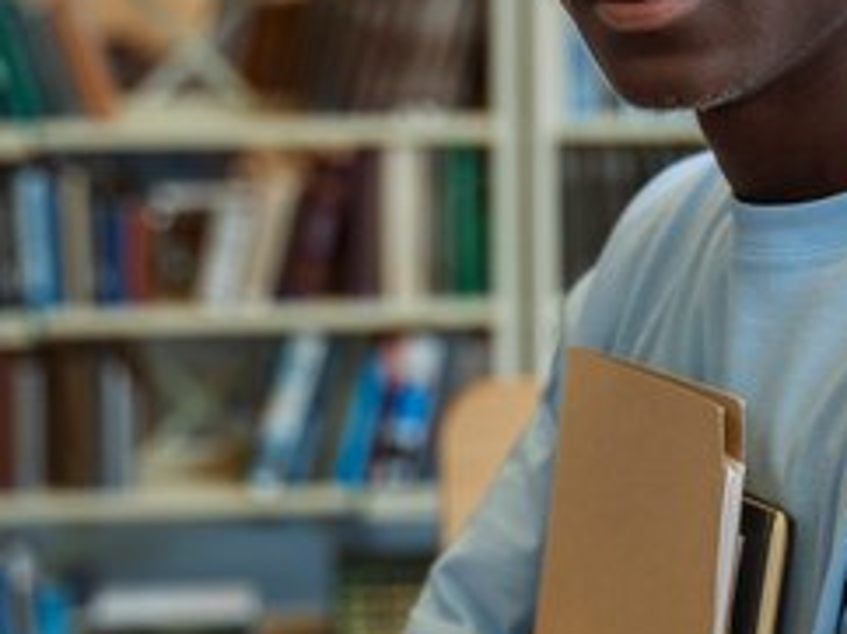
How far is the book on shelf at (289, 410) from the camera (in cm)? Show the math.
Edge pixels: (305, 334), (272, 488)
Actual size ≈ 25.4 cm
Apparent size = √((305 − 272)² + (488 − 334)²) = 157 px
Focal length ≈ 2790 px
Distance = focal length × actual size / apparent size = 2790 × 25.4 / 157 = 451.4 cm
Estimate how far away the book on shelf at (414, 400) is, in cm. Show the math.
Edge pixels: (418, 335), (404, 481)
Actual size ≈ 23.6 cm
Apparent size = √((418 − 404)² + (481 − 335)²) = 147 px
Distance = focal length × actual size / apparent size = 2790 × 23.6 / 147 = 447.9 cm
